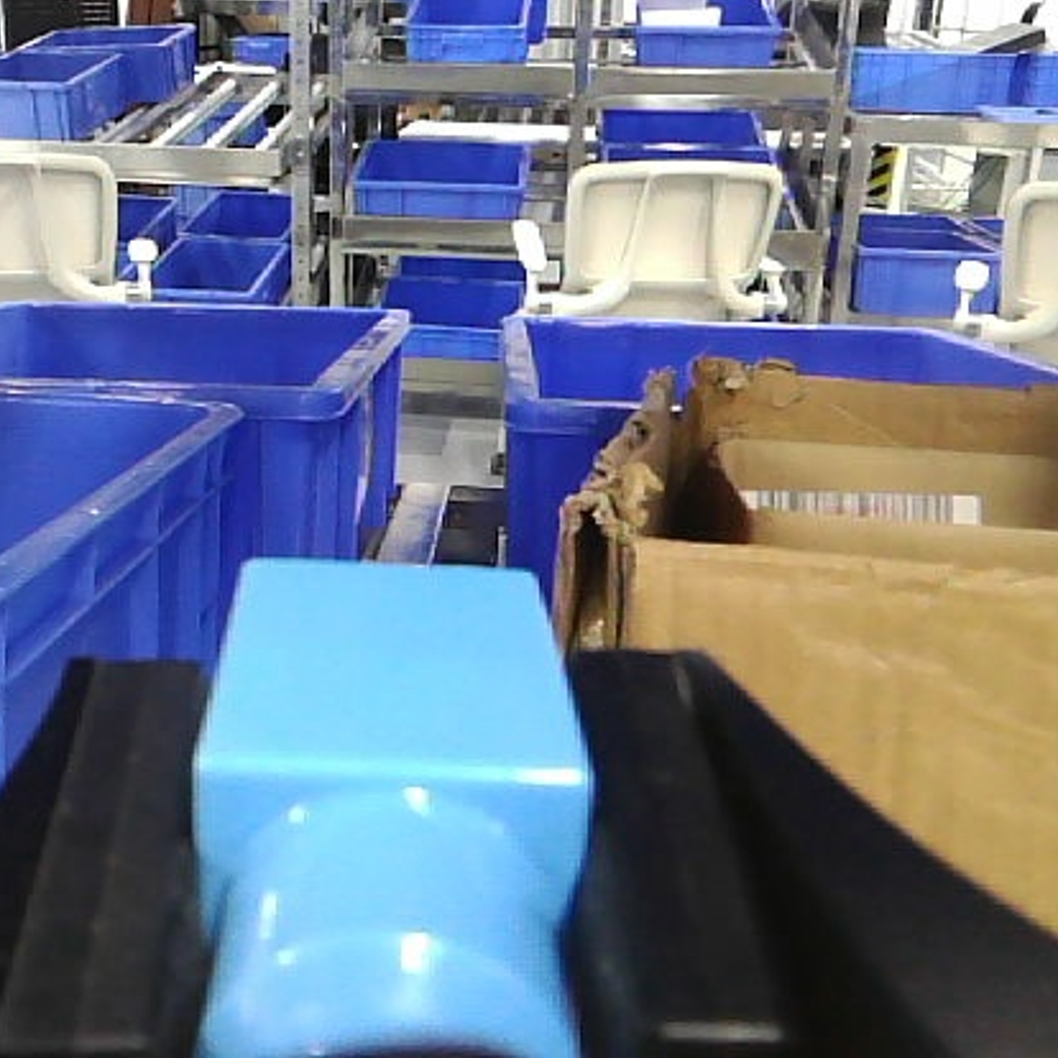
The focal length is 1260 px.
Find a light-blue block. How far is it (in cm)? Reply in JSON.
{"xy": [394, 770], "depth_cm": 9.2}
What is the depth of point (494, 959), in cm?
8.2
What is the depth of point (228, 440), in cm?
60.1
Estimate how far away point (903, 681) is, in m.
0.279
